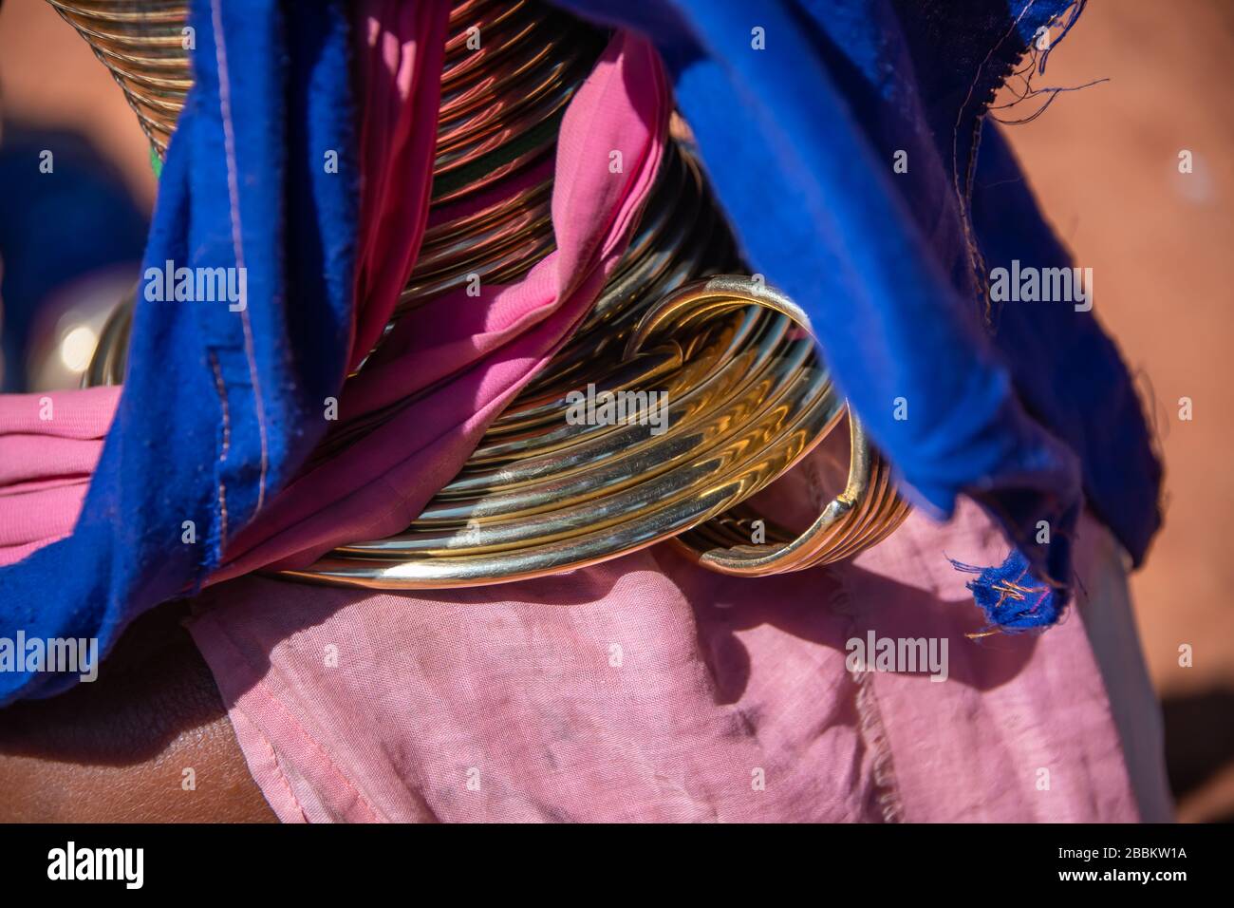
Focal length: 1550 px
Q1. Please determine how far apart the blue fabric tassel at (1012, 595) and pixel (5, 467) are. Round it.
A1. 28 cm

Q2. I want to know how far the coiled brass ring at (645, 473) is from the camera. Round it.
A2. 42 cm

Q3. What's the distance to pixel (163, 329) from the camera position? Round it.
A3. 38 cm

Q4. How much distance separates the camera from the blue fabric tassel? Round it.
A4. 44 cm

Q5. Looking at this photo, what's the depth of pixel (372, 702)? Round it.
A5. 43 cm

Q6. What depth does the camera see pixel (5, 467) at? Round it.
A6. 42 cm

